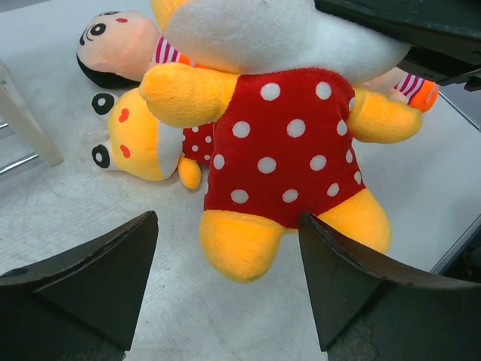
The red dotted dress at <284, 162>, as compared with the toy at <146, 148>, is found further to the right in the image.
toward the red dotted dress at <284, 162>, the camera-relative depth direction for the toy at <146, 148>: closer
